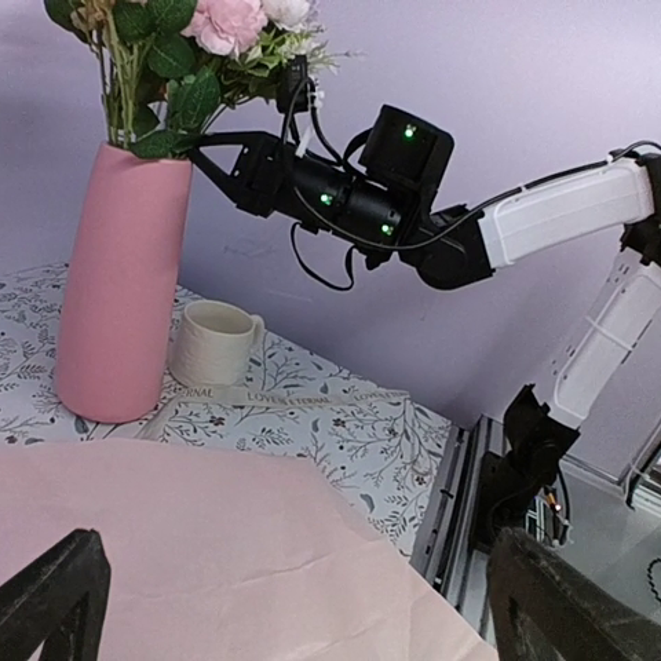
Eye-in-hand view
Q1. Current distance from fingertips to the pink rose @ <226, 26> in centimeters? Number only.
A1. 33.3

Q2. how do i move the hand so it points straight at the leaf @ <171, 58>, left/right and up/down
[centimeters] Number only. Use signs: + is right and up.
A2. -9.3, 13.4

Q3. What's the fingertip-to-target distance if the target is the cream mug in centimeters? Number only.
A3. 44.9

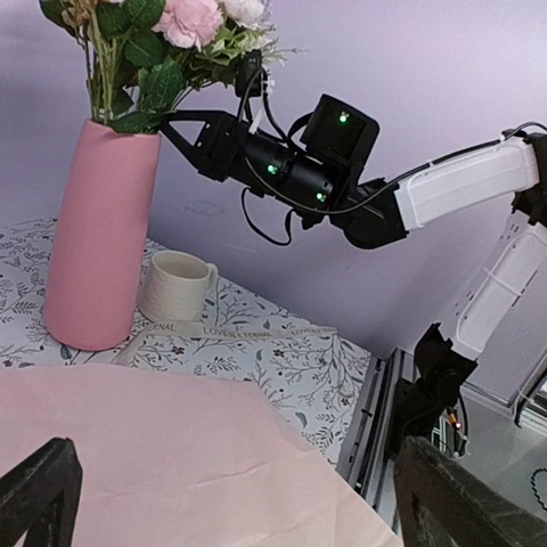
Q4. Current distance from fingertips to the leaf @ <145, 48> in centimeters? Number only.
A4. 32.9

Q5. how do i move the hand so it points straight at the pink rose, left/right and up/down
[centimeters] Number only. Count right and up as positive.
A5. -4.1, 15.5

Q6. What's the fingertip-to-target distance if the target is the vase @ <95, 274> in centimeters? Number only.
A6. 35.9

